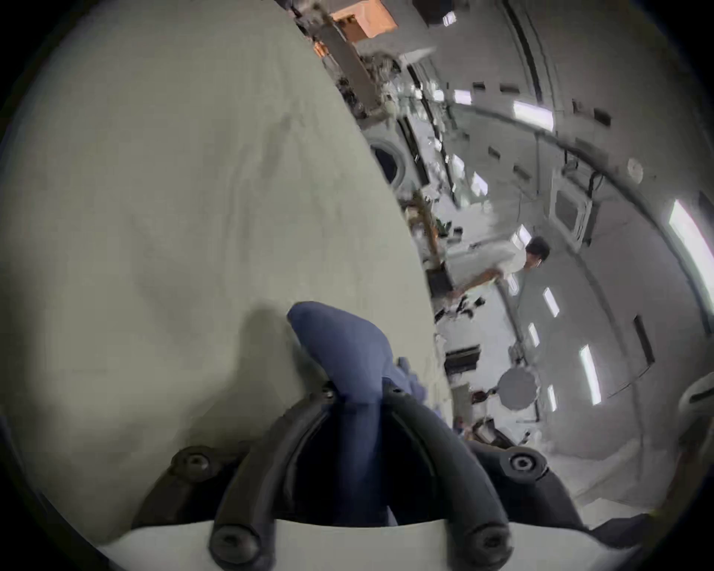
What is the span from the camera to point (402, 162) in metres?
1.349

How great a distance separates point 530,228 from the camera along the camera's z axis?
19.852 feet

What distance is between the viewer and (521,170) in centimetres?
565.3

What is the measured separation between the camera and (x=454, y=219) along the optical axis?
6.636 m

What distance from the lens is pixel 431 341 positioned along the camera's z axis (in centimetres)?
92.2

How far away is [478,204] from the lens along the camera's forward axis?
20.933 ft

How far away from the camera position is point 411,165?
4.475ft
